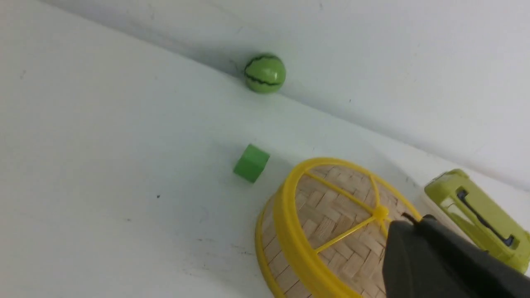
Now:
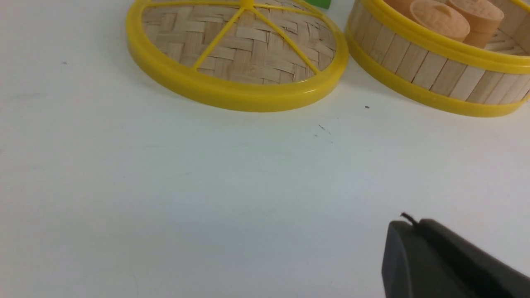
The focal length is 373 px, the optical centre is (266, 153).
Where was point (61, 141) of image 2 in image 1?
out of view
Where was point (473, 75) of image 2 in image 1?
out of view
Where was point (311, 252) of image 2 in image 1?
out of view
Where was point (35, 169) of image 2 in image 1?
out of view
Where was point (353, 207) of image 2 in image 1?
out of view
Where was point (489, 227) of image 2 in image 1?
out of view
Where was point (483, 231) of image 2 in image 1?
out of view
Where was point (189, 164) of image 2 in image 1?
out of view
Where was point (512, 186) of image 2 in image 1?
out of view
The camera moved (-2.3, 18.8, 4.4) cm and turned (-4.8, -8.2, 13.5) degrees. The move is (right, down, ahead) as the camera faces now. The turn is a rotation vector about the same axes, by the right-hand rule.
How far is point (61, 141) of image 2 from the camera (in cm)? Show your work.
Same point in image 1: out of view, so can't triangulate
Depth ≈ 26.2 cm
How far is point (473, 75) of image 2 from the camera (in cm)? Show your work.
Same point in image 1: out of view, so can't triangulate
Depth ≈ 34.9 cm
